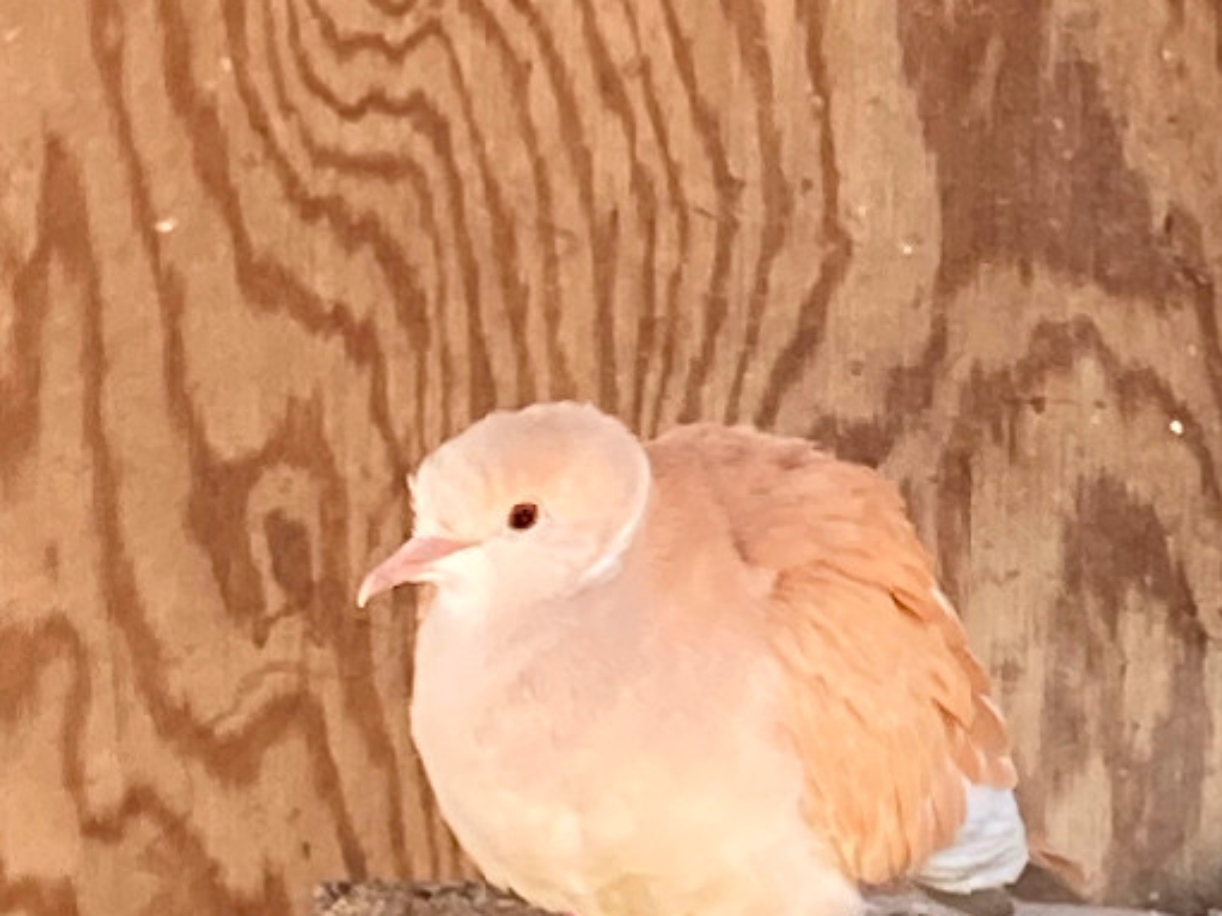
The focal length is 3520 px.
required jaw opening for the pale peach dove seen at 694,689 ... 0.102 m
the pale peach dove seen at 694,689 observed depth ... 0.665 m
